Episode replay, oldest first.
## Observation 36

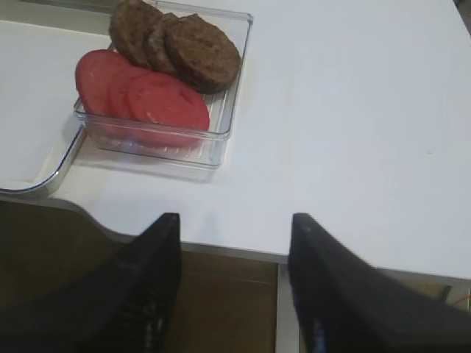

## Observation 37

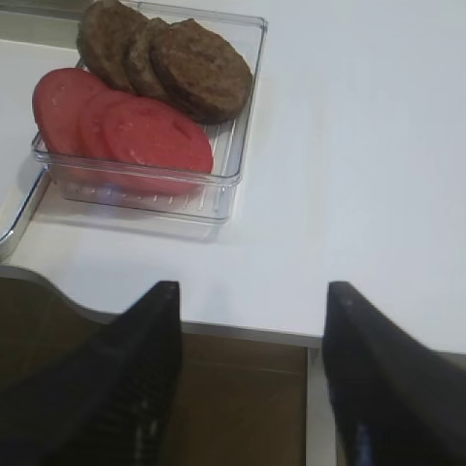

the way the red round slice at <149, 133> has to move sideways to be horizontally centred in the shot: right.
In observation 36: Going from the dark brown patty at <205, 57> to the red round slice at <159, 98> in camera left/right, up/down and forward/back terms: 4 centimetres to the left, 5 centimetres down and 4 centimetres back.
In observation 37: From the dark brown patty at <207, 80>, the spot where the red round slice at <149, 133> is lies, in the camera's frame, 4 centimetres to the left, 5 centimetres down and 3 centimetres back.
